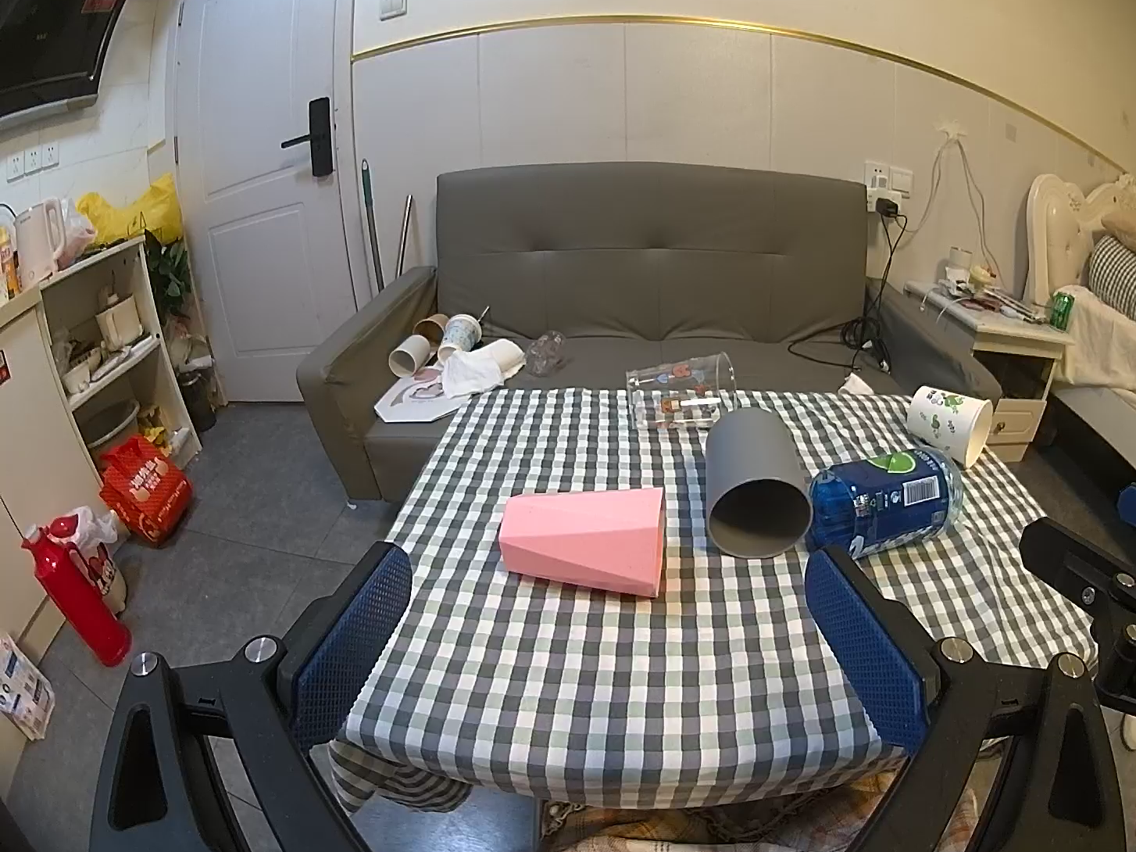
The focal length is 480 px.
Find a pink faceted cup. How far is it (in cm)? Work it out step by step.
Position in the image: (584, 541)
Edges: (581, 492), (581, 586)
Apparent size = 586 - 492 = 94 px
True size ≈ 5.7 cm
Depth = focal length * true size / apparent size = 480 * 5.7 / 94 = 29.1 cm
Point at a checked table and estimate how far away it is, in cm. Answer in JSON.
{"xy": [594, 666], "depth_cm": 24.1}
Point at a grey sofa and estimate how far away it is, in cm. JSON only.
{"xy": [649, 283], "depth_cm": 117.1}
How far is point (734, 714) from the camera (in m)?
0.210
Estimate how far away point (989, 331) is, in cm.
92.5
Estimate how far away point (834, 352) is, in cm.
112.5
